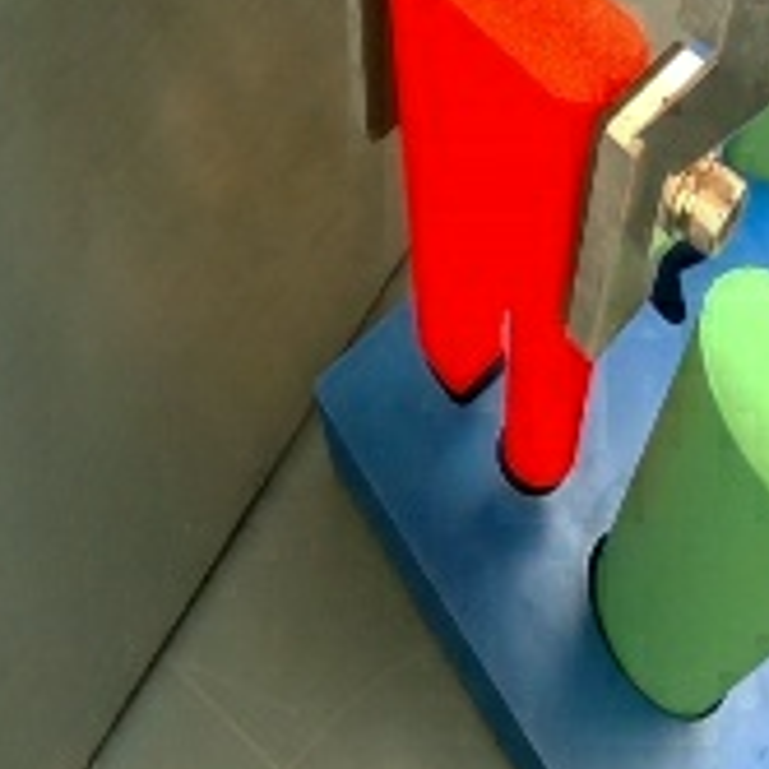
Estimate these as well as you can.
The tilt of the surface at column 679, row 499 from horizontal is 89 degrees.
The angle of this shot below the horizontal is 62 degrees.
